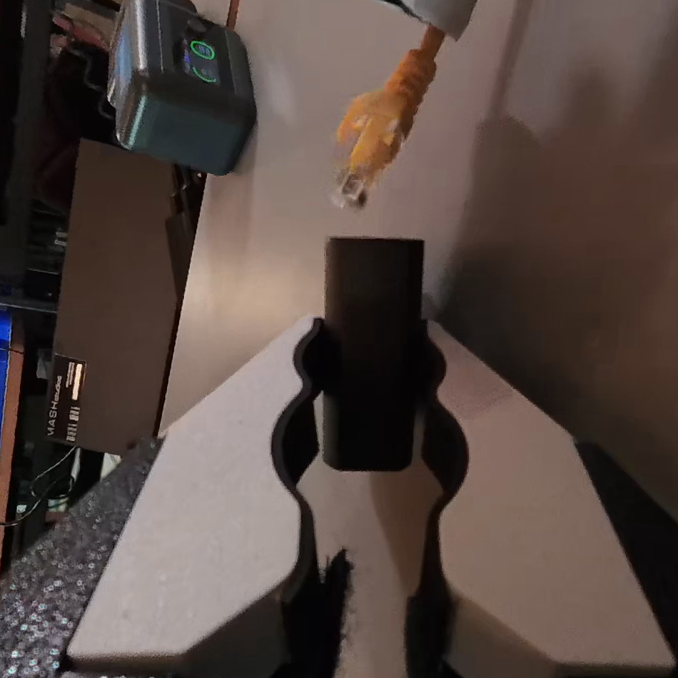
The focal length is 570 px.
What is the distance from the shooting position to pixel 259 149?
0.297 metres

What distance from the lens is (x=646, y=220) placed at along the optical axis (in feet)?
0.358

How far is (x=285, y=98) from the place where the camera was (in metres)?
0.274

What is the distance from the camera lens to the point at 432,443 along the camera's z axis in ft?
0.347

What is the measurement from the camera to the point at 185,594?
0.222 feet

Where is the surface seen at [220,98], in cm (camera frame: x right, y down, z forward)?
(-5.7, -11.5, 29.4)

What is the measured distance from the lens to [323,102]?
9.37 inches

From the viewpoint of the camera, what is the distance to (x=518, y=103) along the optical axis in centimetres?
14.4

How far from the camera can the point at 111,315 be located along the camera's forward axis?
0.484 metres

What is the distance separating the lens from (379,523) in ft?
0.557

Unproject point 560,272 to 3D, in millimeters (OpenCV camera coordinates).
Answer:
(49, -14, 124)
